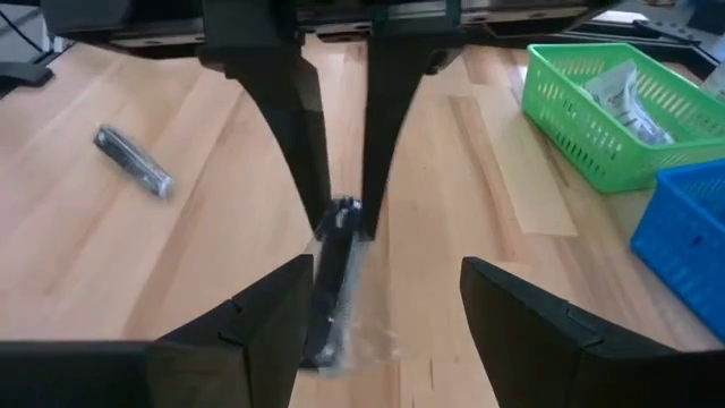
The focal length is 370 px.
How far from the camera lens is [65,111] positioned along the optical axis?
305 mm

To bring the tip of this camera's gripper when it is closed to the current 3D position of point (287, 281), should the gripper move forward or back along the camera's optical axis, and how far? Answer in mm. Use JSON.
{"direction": "back", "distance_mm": 25}

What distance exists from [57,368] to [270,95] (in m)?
0.105

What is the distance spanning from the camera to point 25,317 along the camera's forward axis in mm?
186

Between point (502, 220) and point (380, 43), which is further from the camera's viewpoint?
point (502, 220)

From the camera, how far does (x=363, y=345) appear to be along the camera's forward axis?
7.46 inches

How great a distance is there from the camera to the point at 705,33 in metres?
0.487

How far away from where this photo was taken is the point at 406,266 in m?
0.225

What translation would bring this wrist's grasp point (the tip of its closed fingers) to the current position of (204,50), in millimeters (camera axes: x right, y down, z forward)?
(-58, -66, 2)

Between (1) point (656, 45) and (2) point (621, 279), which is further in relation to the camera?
(1) point (656, 45)

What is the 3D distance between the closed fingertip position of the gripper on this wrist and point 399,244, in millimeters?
129

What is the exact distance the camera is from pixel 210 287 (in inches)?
8.08

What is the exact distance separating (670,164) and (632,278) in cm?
9.1

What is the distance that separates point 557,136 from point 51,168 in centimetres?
39.7

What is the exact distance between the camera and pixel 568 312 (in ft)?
0.232

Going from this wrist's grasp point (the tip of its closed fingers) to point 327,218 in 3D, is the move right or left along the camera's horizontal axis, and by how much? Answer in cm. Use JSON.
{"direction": "left", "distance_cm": 2.3}

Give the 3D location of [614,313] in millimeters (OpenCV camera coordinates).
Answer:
(150, 63, 214)

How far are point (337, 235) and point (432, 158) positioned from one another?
0.589ft

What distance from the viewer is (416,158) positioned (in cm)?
29.8

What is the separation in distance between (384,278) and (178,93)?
26.1cm

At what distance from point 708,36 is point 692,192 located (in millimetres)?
410

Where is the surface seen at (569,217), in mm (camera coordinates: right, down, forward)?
(152, 8, 265)

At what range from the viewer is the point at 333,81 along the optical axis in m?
0.372

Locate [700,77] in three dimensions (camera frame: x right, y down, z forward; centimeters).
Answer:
(41.4, -15.6, 44.2)

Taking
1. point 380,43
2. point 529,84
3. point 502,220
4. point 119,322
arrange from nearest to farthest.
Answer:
point 380,43 < point 119,322 < point 502,220 < point 529,84

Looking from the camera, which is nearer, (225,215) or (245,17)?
(245,17)

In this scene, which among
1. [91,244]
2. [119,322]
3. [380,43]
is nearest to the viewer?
[380,43]
